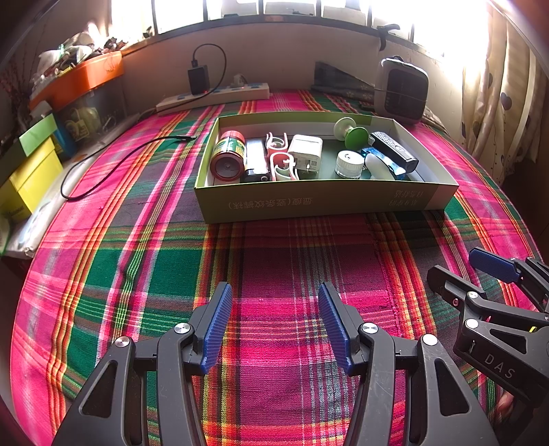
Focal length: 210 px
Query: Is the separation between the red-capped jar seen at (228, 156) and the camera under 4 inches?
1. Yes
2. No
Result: 2
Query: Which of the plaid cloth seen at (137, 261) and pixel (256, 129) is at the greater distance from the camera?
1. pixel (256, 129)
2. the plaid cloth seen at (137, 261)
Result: 1
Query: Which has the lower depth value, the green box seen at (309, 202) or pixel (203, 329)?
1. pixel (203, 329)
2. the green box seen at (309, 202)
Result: 1
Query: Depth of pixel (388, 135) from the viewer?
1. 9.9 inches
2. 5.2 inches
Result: 1
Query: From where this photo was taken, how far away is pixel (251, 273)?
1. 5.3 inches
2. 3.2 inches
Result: 1
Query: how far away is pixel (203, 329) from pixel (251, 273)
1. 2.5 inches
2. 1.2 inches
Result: 1
